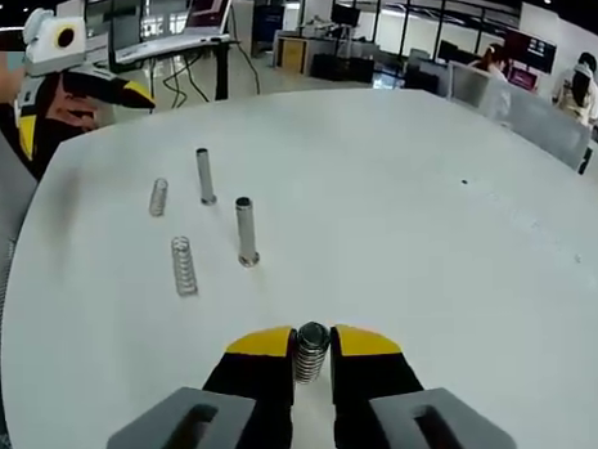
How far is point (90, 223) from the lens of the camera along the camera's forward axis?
0.753 ft

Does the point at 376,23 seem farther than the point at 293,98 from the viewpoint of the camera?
Yes

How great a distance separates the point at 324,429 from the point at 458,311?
0.133 m

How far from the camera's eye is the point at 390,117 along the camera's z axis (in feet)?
1.807

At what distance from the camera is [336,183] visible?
0.312m

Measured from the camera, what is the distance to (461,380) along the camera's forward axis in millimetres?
136

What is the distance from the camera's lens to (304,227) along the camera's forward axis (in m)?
0.249

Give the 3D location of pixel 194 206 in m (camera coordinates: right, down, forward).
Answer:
(-0.106, -0.018, 0.263)

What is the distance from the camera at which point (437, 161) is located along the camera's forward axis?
0.390 m

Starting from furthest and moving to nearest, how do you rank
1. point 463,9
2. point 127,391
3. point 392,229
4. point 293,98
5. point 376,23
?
point 376,23, point 463,9, point 293,98, point 392,229, point 127,391

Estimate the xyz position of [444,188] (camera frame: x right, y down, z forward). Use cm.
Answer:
(19.3, -4.6, 32.3)

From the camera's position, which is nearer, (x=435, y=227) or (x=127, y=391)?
(x=127, y=391)

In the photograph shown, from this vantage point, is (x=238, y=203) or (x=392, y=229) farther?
(x=392, y=229)

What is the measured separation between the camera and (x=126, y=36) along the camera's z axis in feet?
11.568

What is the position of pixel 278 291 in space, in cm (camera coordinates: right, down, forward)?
(-1.5, 4.8, 19.3)

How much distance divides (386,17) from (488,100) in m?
5.334

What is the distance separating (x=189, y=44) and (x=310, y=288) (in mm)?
562

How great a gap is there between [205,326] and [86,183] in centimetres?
28.5

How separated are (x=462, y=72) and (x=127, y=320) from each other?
7.857 ft

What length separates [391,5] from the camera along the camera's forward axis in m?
4.084

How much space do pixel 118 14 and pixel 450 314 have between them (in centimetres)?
620.7

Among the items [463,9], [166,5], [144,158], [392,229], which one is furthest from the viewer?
[166,5]

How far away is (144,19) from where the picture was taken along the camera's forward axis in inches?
138.48
